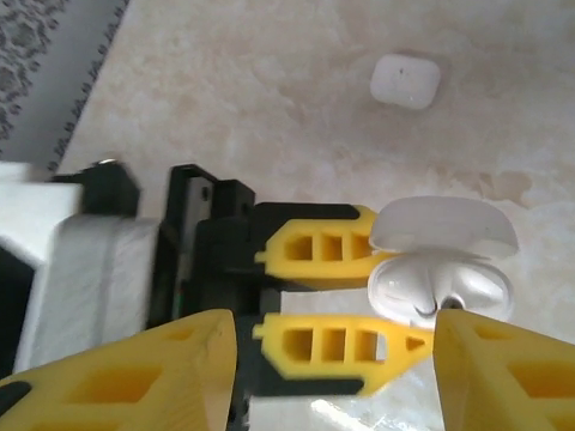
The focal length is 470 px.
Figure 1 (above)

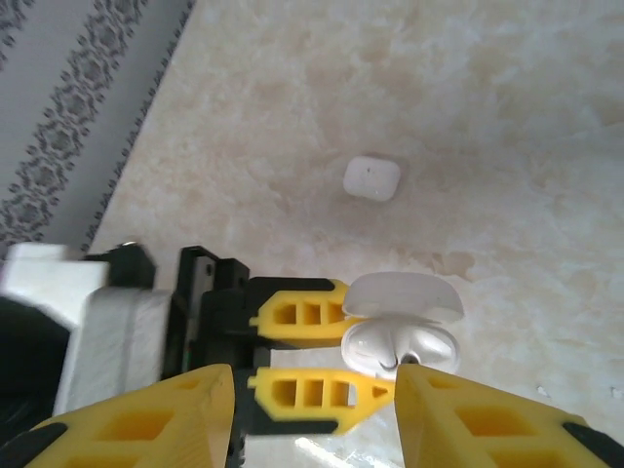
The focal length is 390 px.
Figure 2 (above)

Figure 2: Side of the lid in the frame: right.
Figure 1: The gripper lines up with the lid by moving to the right.
